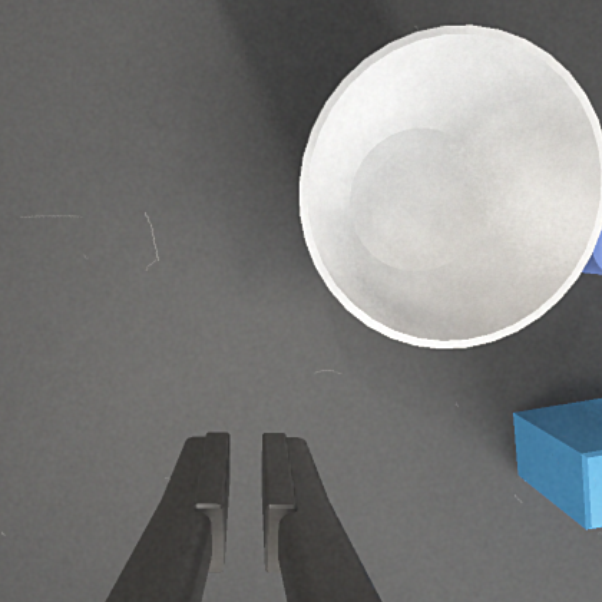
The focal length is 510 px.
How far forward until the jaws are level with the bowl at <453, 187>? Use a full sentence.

Moving straight along its axis, the tool tip reaches the level of the bowl at <453, 187> after 12.1 cm.

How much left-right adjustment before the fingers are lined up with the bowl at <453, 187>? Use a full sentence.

To line the gripper up with the bowl at <453, 187>, it needs to move 9.4 cm right.

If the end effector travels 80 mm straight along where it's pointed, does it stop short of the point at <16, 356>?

Yep.

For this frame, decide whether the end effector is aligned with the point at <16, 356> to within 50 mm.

Nope.

